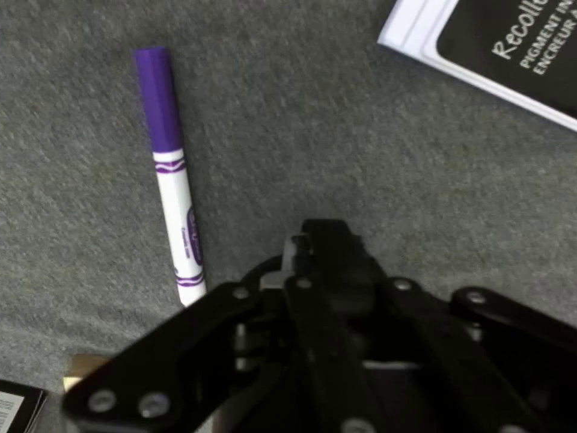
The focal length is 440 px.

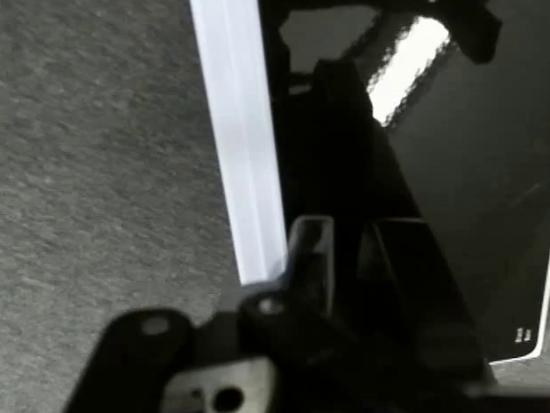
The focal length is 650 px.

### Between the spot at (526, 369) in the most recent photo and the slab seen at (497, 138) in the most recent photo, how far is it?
5.7 inches

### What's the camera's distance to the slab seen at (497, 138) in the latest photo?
8.5 inches

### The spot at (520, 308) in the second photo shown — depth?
10.3 inches

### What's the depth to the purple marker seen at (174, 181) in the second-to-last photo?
8.4 inches

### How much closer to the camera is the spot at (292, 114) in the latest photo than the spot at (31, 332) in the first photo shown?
2.2 inches

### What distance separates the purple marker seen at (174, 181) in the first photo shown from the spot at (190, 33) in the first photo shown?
2.7 inches

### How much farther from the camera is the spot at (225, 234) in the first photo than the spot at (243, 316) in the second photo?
5.0 inches

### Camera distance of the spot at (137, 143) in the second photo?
9.0 inches

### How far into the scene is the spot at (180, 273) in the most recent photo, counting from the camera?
10.3 inches

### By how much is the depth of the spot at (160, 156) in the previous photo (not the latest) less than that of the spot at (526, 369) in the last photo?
3.9 inches

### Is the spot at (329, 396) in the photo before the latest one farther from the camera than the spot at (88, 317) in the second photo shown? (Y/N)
N

